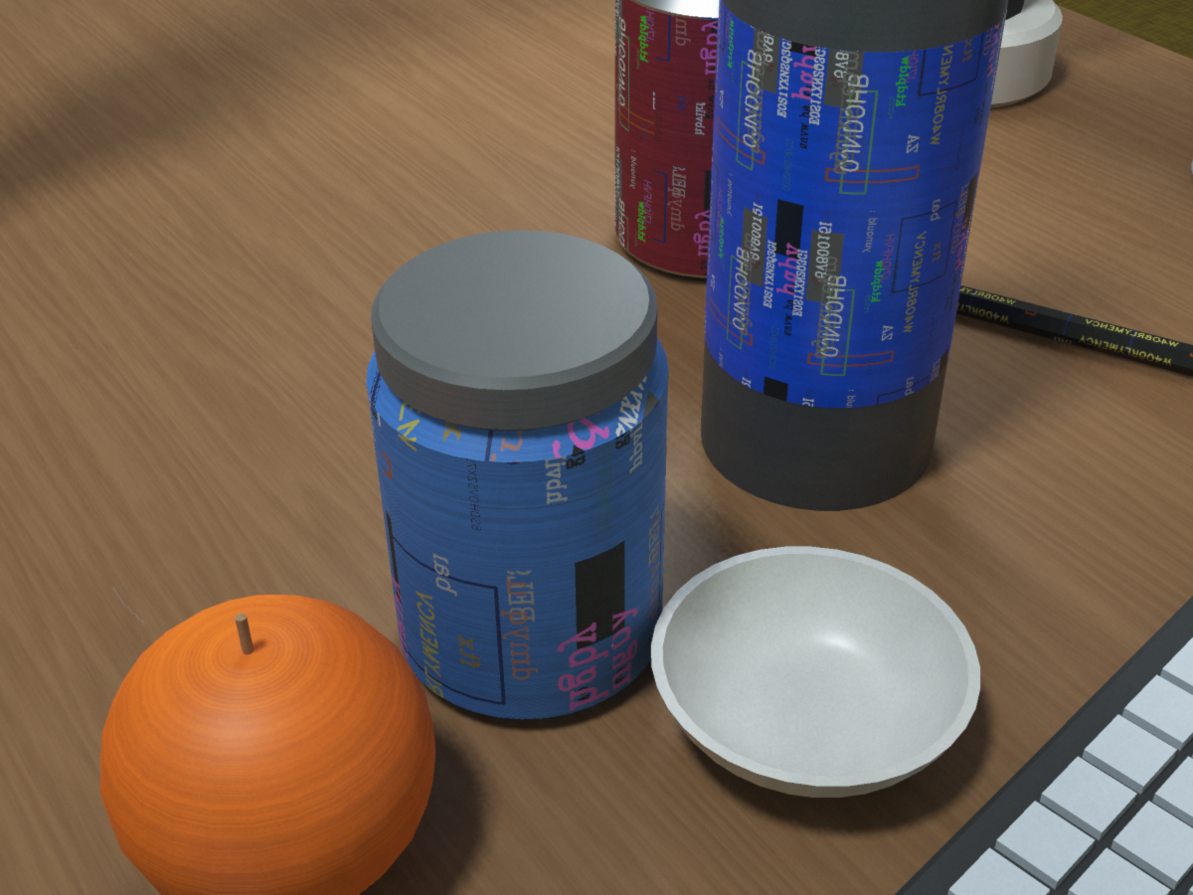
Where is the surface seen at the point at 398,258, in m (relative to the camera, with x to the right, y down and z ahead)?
(-0.078, -0.074, 0.583)

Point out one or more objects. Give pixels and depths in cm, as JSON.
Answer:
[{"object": "jar", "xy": [521, 468], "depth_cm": 33.7}]

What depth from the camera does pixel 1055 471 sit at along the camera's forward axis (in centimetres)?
47.6

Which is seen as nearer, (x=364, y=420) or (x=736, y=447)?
(x=736, y=447)

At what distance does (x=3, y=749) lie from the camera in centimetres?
39.1

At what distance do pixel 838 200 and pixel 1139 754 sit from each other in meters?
0.159

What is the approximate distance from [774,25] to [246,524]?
21.8 centimetres

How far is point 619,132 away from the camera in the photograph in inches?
21.78

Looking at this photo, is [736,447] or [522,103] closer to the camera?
[736,447]

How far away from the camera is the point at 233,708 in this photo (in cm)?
31.2

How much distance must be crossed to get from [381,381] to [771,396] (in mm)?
135

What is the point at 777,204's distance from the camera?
0.404m

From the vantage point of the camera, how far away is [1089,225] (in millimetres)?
598

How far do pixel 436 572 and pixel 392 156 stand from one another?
12.96 inches

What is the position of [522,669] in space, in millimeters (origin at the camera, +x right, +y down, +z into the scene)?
(-19, 56, 378)

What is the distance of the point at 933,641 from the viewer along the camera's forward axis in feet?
1.292

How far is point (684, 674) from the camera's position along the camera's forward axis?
1.283ft

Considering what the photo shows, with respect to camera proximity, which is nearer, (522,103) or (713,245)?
(713,245)
